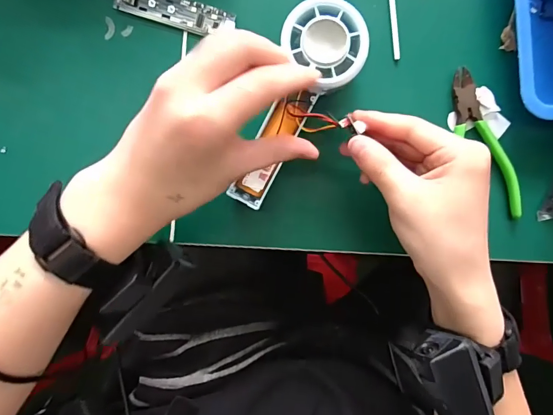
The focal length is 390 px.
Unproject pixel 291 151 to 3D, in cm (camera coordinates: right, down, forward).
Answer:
(1.0, -3.6, 24.2)

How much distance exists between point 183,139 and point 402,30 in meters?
0.208

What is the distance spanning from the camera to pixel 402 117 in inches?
9.50

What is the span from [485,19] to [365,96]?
120 millimetres

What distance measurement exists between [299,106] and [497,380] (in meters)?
0.216

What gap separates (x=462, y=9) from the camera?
0.970 ft

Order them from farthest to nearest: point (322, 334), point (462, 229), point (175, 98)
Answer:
point (322, 334) → point (462, 229) → point (175, 98)

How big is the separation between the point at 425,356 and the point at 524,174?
0.183 meters

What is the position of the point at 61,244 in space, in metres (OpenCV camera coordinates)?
(-0.119, 0.020, 0.234)

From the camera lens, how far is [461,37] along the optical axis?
29.5cm

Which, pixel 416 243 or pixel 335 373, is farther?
pixel 335 373

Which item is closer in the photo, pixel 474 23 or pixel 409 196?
pixel 409 196

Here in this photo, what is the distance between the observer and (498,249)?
310mm

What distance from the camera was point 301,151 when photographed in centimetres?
24.3

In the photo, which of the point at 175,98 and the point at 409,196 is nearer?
the point at 175,98

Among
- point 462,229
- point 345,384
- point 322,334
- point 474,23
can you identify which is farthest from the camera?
point 322,334

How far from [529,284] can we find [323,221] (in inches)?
33.76

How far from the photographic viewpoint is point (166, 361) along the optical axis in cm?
38.3

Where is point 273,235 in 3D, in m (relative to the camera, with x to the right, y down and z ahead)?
(-0.002, 0.021, 0.309)

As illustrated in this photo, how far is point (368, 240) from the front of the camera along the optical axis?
11.60 inches

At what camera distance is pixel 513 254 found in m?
0.306

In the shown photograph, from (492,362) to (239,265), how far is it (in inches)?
9.07

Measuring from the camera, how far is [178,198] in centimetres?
23.3
